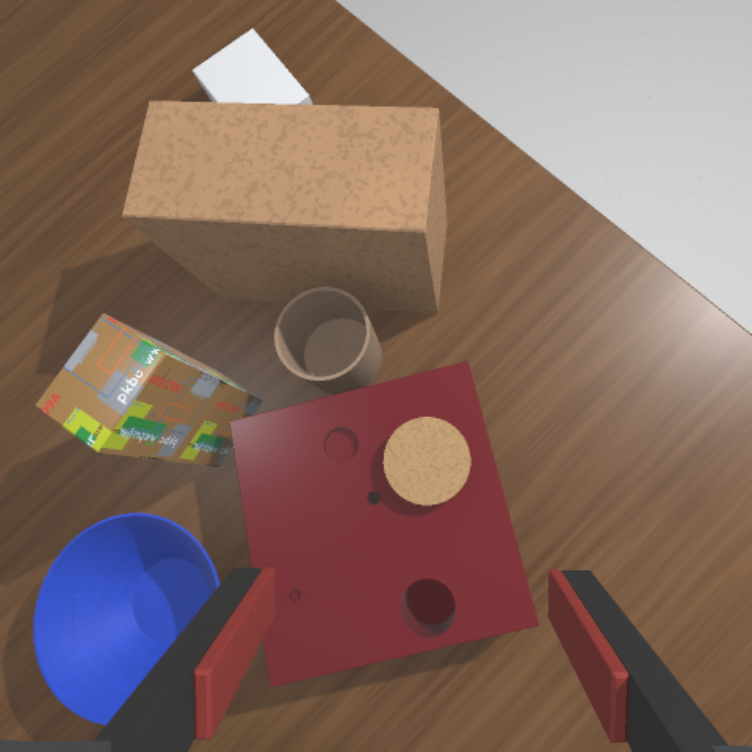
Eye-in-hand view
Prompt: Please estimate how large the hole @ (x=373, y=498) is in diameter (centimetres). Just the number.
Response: 0.7

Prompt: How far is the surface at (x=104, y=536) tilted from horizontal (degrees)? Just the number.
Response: 62

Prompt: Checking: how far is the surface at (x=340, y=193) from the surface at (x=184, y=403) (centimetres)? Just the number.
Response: 12.4

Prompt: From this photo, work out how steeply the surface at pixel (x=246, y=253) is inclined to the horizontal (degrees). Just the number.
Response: 90

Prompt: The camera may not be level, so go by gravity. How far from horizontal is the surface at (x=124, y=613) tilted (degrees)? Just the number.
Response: 53

